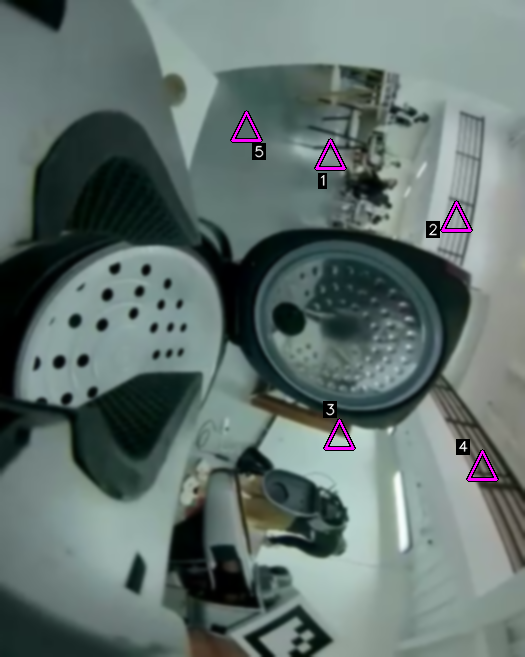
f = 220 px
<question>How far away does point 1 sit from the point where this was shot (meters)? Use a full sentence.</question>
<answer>Seen from the camera, point 1 lies at a depth of 2.68 m.</answer>
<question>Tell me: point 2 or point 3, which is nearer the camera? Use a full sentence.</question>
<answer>Of the two, point 2 and point 3, the one nearest the camera is point 3.</answer>
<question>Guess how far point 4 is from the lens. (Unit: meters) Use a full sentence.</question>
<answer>Point 4 is at a depth of 1.79 m.</answer>
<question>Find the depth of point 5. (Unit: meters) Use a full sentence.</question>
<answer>Along the camera's viewing axis, point 5 is 1.20 m out.</answer>
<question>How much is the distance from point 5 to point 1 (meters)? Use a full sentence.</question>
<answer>Point 5 and point 1 sit about 2.23 m from each other.</answer>
